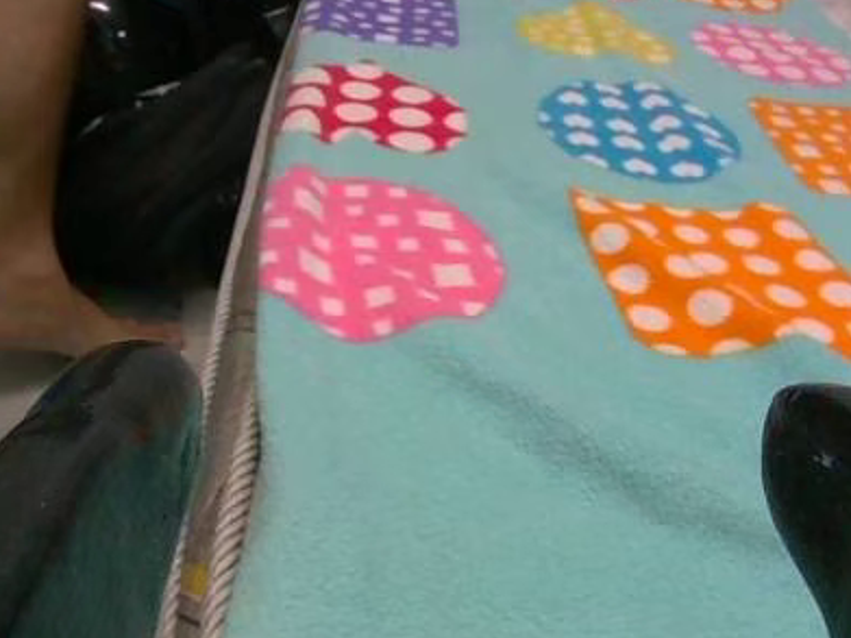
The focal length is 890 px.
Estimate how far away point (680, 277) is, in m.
0.411
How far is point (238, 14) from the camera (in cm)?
97.9
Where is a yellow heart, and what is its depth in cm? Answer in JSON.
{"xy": [586, 29], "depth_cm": 70.9}
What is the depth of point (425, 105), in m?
0.555
